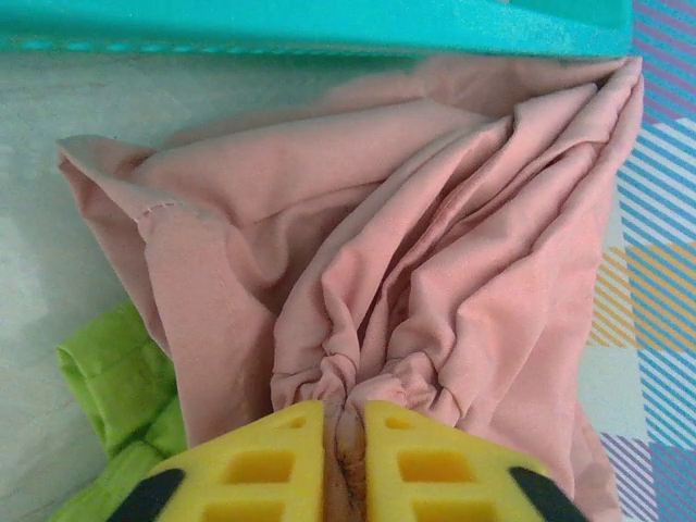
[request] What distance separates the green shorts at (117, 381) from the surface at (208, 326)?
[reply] 3.8 cm
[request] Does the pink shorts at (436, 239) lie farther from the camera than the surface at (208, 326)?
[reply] yes
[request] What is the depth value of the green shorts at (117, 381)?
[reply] 11.6 cm
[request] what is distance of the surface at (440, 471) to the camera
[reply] 7.1 cm
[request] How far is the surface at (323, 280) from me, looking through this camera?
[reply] 11.3 cm
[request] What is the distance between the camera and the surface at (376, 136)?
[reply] 14.1 cm
